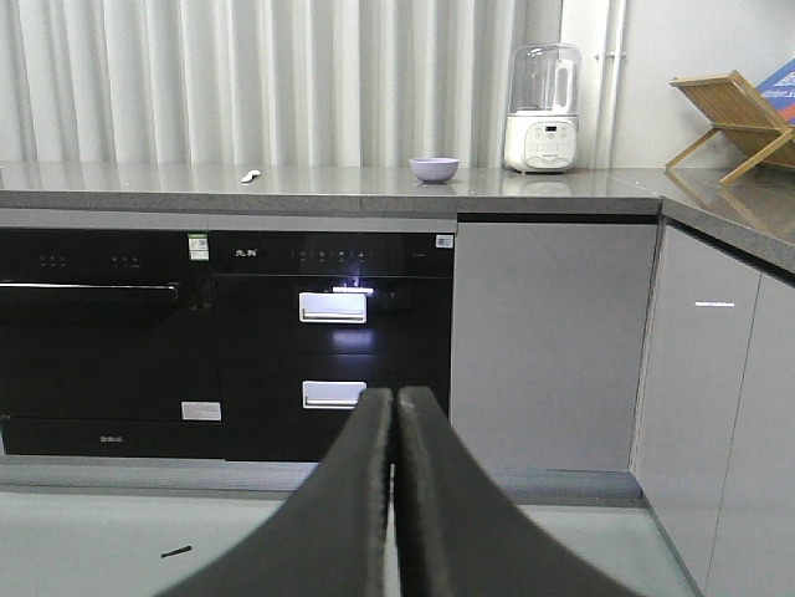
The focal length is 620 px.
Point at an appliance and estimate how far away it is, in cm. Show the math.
Pixel: (543, 111)
Endpoints: (508, 107), (576, 109)
Size in the image = √((576 - 508)² + (109 - 107)²) = 68 px
Real size ≈ 21.8 cm
Distance = focal length · real size / size in the image = 620 · 21.8 / 68 = 198.8 cm
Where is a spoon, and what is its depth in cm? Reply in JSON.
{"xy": [249, 177], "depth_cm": 166.5}
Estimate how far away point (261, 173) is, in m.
1.813
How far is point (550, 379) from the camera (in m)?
1.562
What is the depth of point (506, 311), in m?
1.509
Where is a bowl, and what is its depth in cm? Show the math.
Pixel: (435, 169)
Endpoints: (411, 171), (456, 171)
Size in the image = 456 - 411 = 45 px
Real size ≈ 11.6 cm
Distance = focal length · real size / size in the image = 620 · 11.6 / 45 = 159.8 cm
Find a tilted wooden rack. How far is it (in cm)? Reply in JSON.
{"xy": [733, 118], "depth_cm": 171.5}
